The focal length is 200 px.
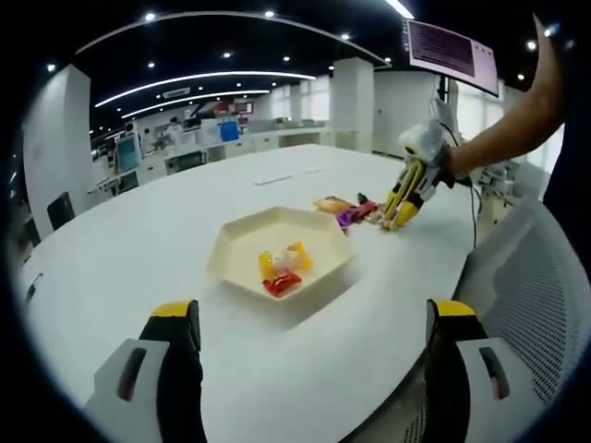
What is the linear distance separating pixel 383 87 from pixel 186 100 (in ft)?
20.305

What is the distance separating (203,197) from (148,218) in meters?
0.193

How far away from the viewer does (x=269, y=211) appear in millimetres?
374

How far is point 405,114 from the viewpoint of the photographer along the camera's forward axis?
385.8 cm

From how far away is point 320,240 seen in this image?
0.330 meters

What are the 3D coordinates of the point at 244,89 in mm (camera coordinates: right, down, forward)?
(-2218, -4568, 5400)

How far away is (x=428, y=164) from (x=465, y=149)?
94mm

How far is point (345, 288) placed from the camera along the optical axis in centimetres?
24.6

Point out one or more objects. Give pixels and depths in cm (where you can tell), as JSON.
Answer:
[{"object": "cream hexagonal tray", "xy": [235, 263], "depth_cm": 28.0}, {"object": "white desk", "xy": [138, 249]}]

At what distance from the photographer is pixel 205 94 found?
15.815ft

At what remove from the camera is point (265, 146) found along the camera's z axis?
101.45 inches

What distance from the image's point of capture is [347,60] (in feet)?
10.985

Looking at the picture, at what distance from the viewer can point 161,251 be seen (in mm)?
304

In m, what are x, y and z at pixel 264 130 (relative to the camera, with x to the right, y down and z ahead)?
(-0.929, -1.920, 3.793)

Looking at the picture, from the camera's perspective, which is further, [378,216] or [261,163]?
[261,163]

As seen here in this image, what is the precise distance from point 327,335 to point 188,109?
25.123 feet

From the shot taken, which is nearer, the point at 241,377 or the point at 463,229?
the point at 241,377

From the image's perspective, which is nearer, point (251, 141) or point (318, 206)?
point (318, 206)
